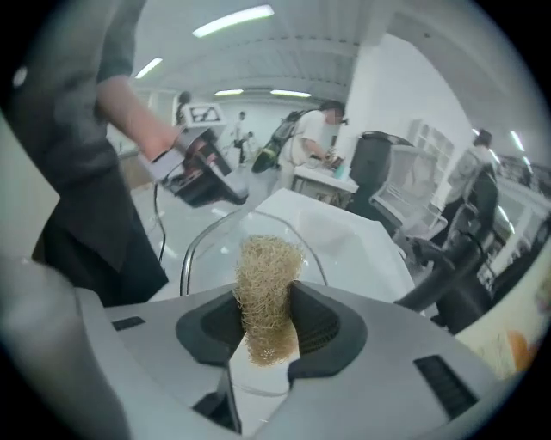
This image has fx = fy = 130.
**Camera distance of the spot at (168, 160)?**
Close to 15.7 cm.

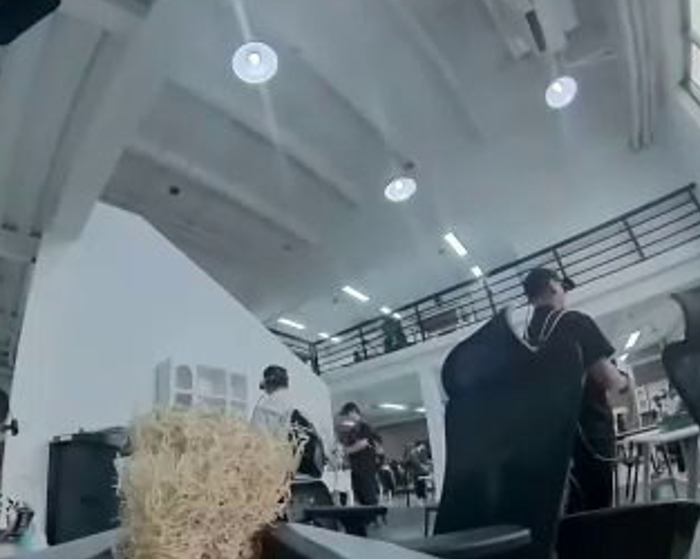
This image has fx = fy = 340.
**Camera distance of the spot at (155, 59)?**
Close to 115.0 cm.

